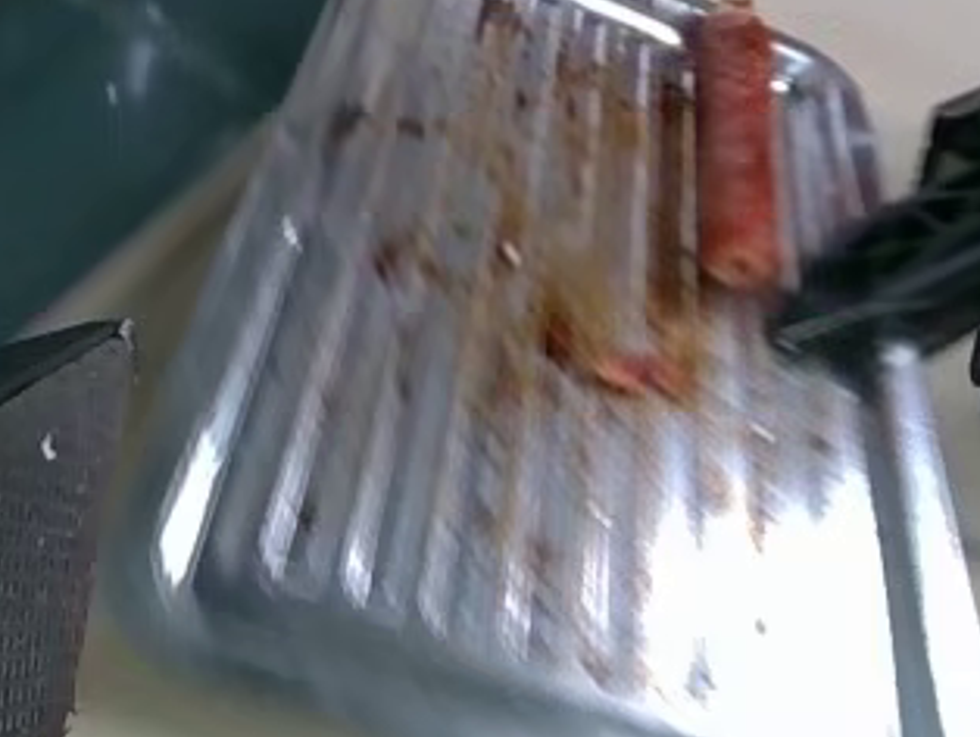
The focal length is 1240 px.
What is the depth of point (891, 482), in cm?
24.0
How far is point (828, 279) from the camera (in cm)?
26.6
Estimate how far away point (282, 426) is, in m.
0.204
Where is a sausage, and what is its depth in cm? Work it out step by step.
Position in the image: (735, 42)
Endpoints: (699, 144), (777, 142)
Apparent span = √((777 - 699)² + (144 - 142)²) = 78 px
Actual span ≈ 1.8 cm
Distance = focal length · actual span / apparent span = 1240 · 1.8 / 78 = 28.6 cm
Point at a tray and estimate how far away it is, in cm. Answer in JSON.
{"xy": [678, 613], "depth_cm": 20.6}
